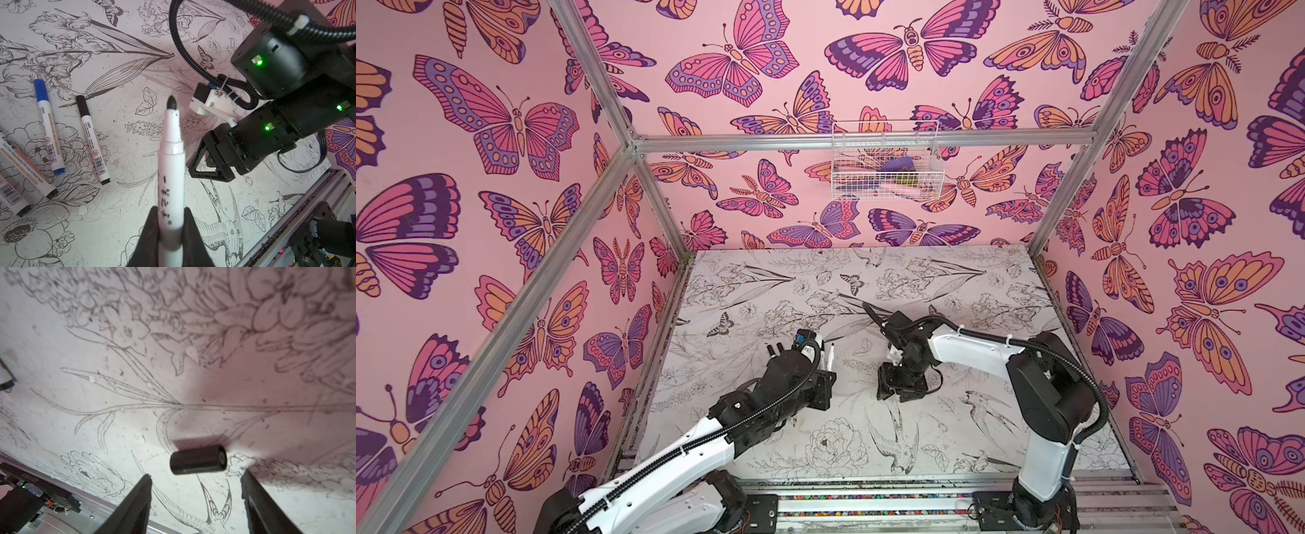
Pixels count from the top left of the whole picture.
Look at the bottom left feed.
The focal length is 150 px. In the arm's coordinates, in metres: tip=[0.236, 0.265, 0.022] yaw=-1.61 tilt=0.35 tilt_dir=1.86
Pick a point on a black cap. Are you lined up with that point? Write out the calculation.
Black cap: pixel (198, 459)
Going straight down, the gripper lands at: (200, 464)
Error right in the image ~ 0.001 m
Error up in the image ~ 0.016 m
Image right, in the arm's axes = (cos(yaw), sin(yaw)) = (cos(-1.61), sin(-1.61)) = (-0.039, -0.999)
Image up, in the arm's axes = (-sin(yaw), cos(yaw)) = (0.999, -0.039)
Move = error right * image right + error up * image up = 0.001 * (-0.039, -0.999) + 0.016 * (0.999, -0.039) = (0.016, -0.002) m
Target = tip + move = (0.236, 0.265) + (0.016, -0.002) = (0.252, 0.263) m
Length of the move = sqrt(0.016**2 + (-0.002)**2) = 0.016 m
Lined up (within 0.02 m)? 0.016 < 0.02, so yes
